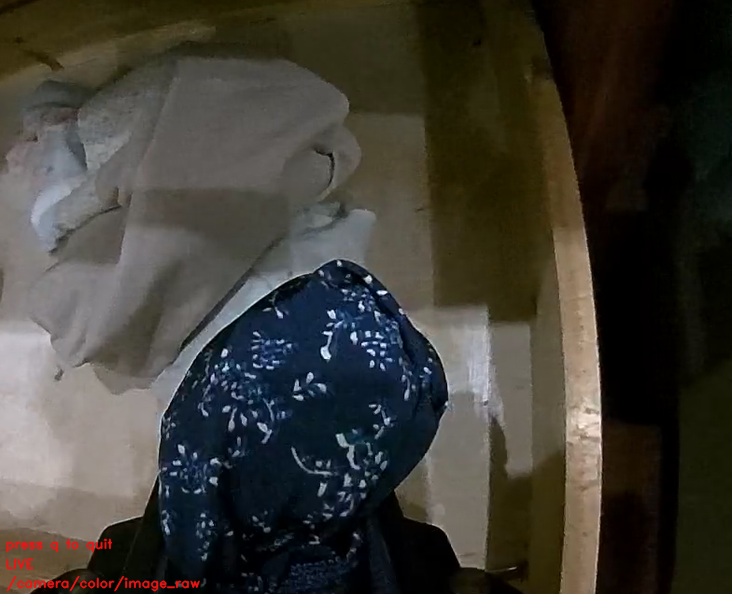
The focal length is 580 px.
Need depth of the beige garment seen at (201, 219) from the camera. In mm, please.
It's 168 millimeters away.

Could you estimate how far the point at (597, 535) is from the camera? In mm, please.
About 132 millimeters from the camera.

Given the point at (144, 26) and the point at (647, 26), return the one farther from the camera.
That's the point at (144, 26).

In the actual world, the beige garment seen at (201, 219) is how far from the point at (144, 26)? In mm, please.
Straight line: 202 millimeters.

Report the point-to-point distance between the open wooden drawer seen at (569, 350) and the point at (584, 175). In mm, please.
The distance is about 111 millimeters.

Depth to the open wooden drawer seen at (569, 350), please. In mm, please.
Close to 148 millimeters.

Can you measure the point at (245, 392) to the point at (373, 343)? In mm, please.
25 millimeters

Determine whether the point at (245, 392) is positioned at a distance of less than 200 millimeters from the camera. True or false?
true

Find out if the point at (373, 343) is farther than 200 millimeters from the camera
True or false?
false

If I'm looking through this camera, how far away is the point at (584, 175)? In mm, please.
230 millimeters or so.

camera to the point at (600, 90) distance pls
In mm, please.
I'd estimate 178 millimeters.

